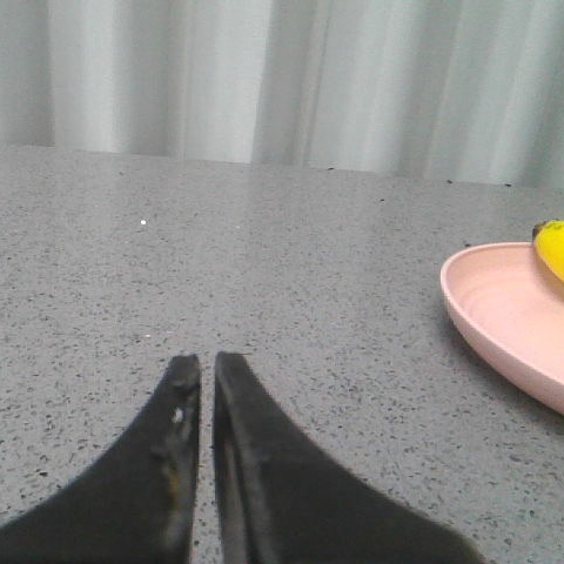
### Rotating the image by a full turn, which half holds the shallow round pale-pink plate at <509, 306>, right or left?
Right

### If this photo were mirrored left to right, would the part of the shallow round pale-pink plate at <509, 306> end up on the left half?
Yes

